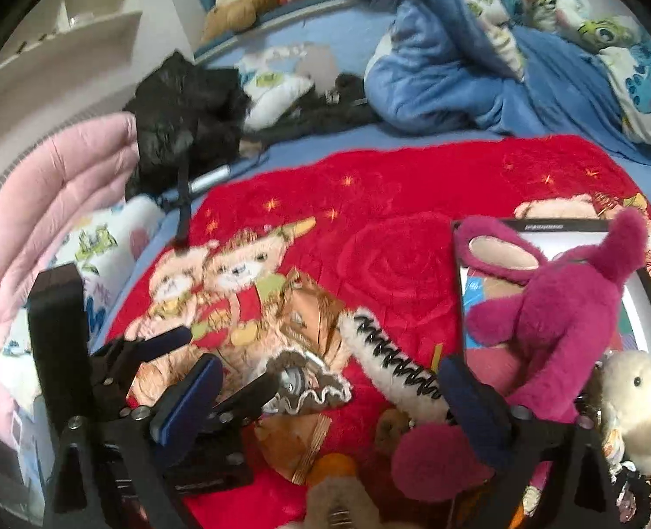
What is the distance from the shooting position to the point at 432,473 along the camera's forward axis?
0.09 meters

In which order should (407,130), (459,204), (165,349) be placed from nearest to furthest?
1. (165,349)
2. (459,204)
3. (407,130)

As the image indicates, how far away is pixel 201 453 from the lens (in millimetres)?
93

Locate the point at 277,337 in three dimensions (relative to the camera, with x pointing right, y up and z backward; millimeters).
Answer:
(-48, -72, -254)

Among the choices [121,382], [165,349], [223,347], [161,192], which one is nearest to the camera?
[121,382]

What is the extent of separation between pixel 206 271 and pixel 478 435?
38.5 cm

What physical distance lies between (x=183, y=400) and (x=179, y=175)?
77.3 cm

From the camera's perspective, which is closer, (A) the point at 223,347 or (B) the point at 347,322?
(B) the point at 347,322

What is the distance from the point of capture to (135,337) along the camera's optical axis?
0.996 ft

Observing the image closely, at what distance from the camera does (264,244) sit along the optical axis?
373 millimetres

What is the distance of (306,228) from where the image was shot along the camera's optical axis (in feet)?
1.24

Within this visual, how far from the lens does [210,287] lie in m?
0.34

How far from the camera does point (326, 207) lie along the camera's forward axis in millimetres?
403

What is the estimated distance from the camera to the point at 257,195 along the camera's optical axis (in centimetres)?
49.0

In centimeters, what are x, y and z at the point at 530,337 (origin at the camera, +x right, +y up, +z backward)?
(12.8, -4.3, -12.7)

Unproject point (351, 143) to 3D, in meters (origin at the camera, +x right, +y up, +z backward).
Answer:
(0.063, 0.303, -0.620)

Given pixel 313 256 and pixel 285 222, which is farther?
pixel 285 222

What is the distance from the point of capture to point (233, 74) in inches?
33.76

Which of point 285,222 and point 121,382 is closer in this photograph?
point 121,382

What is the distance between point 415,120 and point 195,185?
0.62m

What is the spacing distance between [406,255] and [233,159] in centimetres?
70.1

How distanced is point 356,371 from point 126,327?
1.194ft

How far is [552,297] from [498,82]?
61.8cm
